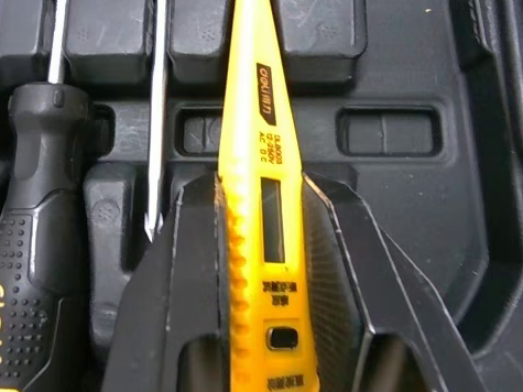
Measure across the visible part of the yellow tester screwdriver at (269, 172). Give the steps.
Actual size: about 1.8 cm
Edges: (219, 175), (301, 171)
Apparent size = sqrt((301 - 219)^2 + (175 - 171)^2) = 82 px
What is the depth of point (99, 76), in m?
0.107
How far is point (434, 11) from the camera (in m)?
0.117
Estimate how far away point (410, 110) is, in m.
0.112
